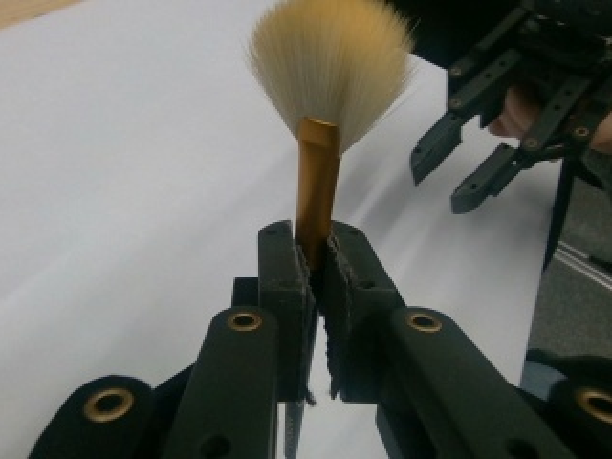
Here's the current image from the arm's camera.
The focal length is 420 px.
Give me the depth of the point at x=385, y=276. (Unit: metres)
The depth is 0.086 metres.
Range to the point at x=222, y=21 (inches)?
17.7 inches or so.
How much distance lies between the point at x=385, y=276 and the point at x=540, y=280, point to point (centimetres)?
Looks like 30.4 centimetres.
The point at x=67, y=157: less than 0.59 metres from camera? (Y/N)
Y
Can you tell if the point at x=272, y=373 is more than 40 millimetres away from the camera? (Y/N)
Y
